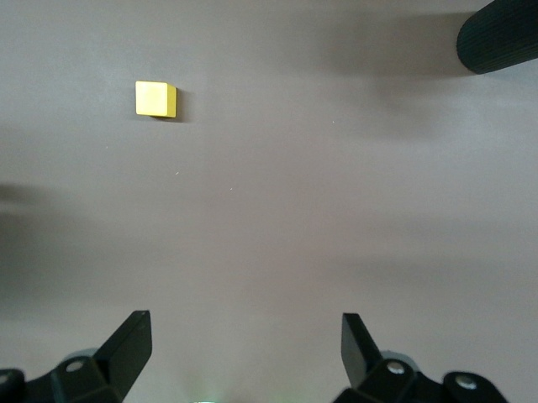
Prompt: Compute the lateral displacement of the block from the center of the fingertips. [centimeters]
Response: Left: 16.2 centimeters

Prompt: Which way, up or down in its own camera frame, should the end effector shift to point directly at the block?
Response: Up

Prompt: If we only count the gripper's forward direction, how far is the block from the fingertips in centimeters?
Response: About 36.4 centimeters

